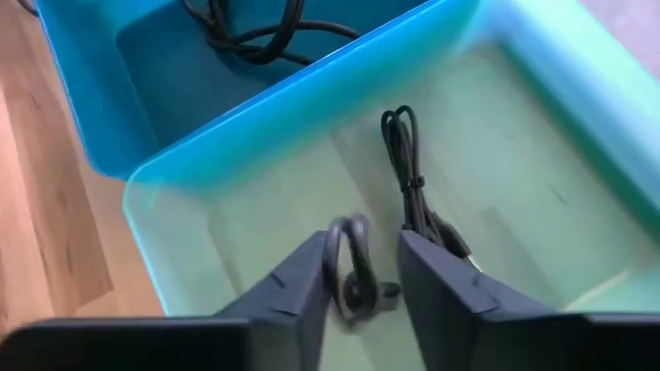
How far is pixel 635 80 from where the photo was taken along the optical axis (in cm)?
16.9

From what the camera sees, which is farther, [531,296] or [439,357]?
[531,296]

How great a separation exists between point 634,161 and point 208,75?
0.955 feet

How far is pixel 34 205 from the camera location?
0.827 ft

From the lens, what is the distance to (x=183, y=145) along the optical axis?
0.18 meters

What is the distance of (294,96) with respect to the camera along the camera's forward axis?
188 millimetres

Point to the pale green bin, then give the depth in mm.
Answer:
[516,206], 214 mm

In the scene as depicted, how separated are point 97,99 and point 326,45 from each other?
0.536 feet

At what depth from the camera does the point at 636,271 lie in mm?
194

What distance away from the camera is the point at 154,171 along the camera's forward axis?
183 millimetres

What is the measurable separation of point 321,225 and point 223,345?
0.19 metres

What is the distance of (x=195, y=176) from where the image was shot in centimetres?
20.9

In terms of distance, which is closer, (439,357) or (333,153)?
(439,357)

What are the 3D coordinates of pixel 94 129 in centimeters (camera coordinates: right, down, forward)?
(-14.3, -3.4, 19.5)

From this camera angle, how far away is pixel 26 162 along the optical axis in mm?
263

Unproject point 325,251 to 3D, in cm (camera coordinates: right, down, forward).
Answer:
(-0.3, 1.8, 8.9)

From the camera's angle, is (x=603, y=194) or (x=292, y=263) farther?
(x=603, y=194)

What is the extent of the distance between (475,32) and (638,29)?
12.3 centimetres
